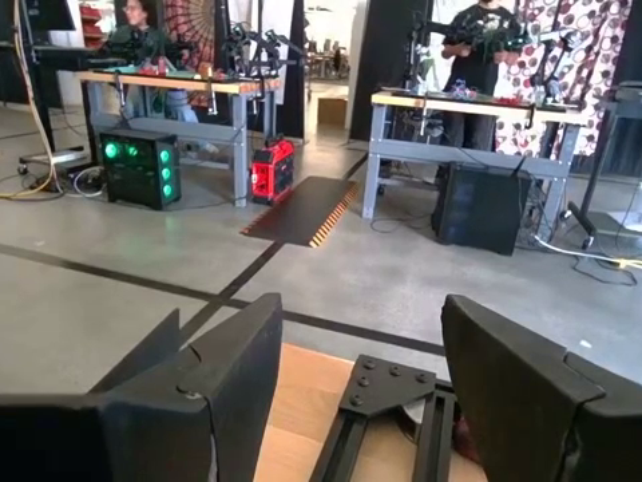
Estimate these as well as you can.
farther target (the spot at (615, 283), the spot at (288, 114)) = the spot at (288, 114)
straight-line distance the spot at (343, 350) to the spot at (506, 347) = 168 centimetres
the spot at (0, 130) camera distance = 463 centimetres
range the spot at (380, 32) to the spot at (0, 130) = 422 centimetres
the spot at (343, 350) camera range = 170 centimetres
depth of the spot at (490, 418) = 8 centimetres
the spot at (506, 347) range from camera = 8 centimetres
